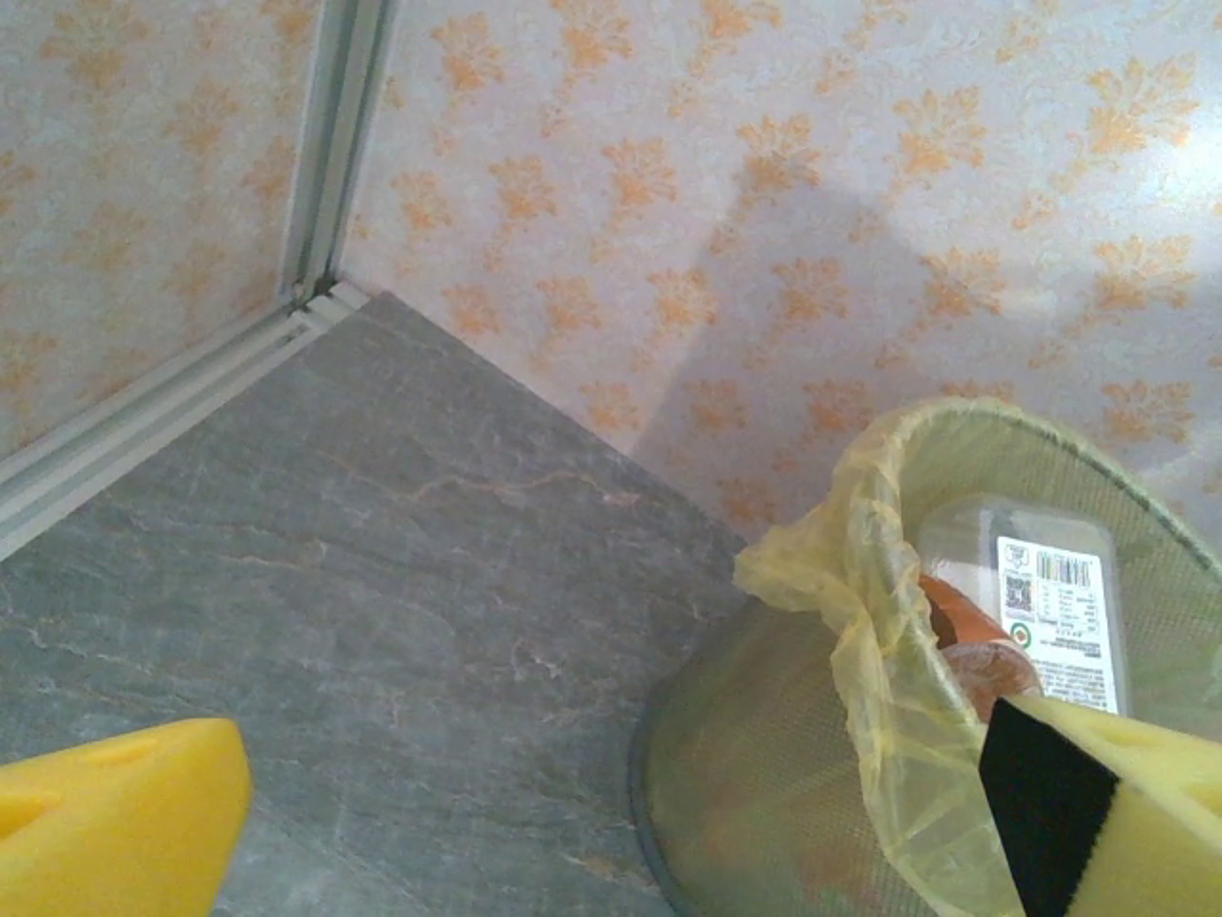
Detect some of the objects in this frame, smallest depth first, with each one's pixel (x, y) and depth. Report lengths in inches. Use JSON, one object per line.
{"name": "yellow plastic trash bag", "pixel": [917, 742], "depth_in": 10.1}
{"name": "brown plastic wrapper", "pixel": [988, 665], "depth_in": 11.4}
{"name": "mesh trash can", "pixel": [818, 753], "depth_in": 13.1}
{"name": "clear plastic container", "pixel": [1047, 575], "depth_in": 14.6}

